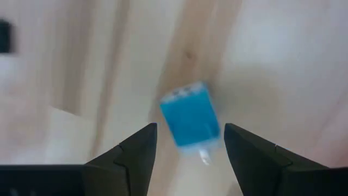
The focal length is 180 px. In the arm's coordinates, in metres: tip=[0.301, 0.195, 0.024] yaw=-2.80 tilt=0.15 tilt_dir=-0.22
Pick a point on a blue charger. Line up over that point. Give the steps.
Blue charger: at (190, 115)
Going straight down, the gripper lands at: (192, 126)
Offset right in the image ≈ -0.001 m
Offset up in the image ≈ 0.007 m
Image right, in the arm's axes = (cos(yaw), sin(yaw)) = (cos(-2.80), sin(-2.80)) = (-0.942, -0.335)
Image up, in the arm's axes = (-sin(yaw), cos(yaw)) = (0.335, -0.942)
Move = offset right * image right + offset up * image up = -0.001 * (-0.942, -0.335) + 0.007 * (0.335, -0.942) = (0.003, -0.006) m
Goal = tip + move = (0.301, 0.195) + (0.003, -0.006) = (0.304, 0.189) m
Length of the move = sqrt(0.003^2 + (-0.006)^2) = 0.007 m
Lined up before moving (within 0.02 m)? 0.007 < 0.02, so yes
